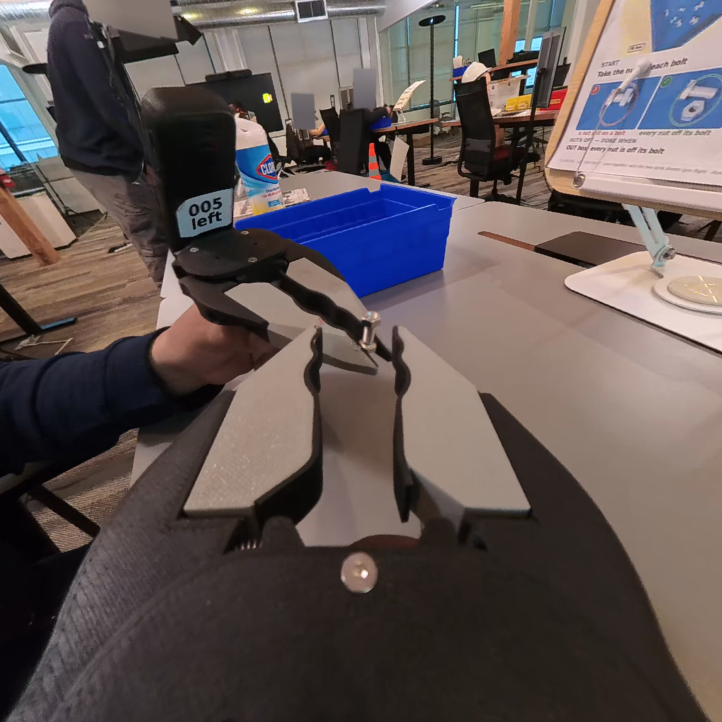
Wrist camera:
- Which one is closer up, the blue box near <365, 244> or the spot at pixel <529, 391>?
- the spot at pixel <529, 391>
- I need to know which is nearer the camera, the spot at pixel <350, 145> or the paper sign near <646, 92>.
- the paper sign near <646, 92>
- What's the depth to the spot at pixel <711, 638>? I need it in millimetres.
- 147 mm
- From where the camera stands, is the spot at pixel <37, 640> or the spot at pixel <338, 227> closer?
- the spot at pixel <37, 640>
